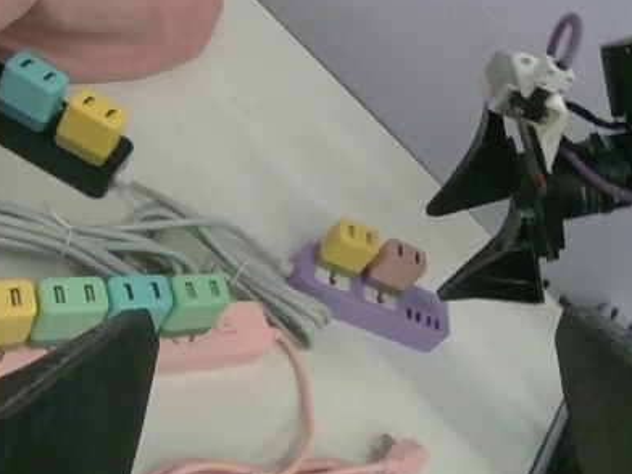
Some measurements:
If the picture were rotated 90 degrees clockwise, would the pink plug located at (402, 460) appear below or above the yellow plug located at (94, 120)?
below
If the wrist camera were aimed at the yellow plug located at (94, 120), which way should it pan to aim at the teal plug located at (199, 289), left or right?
right
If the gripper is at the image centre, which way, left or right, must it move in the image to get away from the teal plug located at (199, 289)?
right
